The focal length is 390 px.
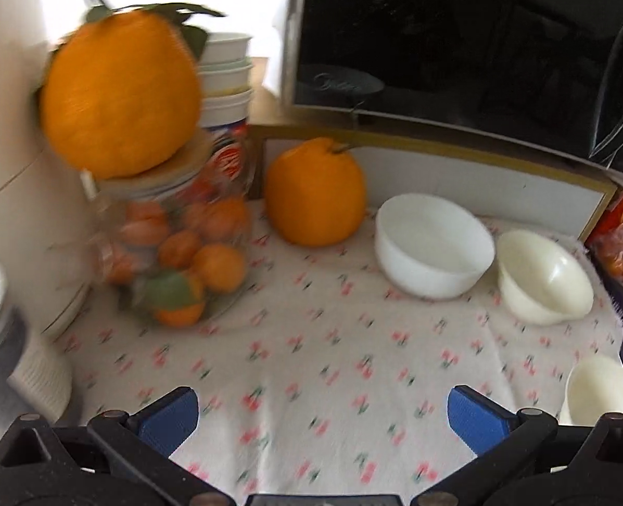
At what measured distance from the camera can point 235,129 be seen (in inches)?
12.70

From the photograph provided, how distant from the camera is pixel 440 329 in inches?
12.25

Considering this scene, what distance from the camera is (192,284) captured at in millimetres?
264

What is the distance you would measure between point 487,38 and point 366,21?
0.361 ft

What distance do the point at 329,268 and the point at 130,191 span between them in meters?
0.190

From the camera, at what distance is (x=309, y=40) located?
11.16 inches

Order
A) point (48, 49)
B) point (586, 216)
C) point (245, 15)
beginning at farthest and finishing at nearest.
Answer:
point (586, 216)
point (245, 15)
point (48, 49)

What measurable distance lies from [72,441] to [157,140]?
0.521 ft

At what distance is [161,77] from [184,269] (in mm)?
139

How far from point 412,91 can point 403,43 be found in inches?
1.80

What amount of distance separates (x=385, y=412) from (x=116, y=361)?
20.0 cm

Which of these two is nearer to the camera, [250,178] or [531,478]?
[531,478]

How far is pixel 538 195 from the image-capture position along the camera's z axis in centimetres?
44.3

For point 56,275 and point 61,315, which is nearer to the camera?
point 56,275

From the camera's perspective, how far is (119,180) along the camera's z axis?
209 mm

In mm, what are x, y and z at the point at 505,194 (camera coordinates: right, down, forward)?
(242, -79, 444)

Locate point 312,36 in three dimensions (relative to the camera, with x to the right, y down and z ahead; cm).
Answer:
(-0.1, -17.8, 28.1)

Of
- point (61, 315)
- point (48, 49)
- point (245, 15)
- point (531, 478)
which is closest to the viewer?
point (531, 478)

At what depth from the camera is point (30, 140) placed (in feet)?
0.622

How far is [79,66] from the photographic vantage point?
0.505 feet

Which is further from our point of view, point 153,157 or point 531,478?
point 153,157

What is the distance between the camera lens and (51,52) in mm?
189

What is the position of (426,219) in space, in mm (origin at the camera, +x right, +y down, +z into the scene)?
(111, -34, 366)
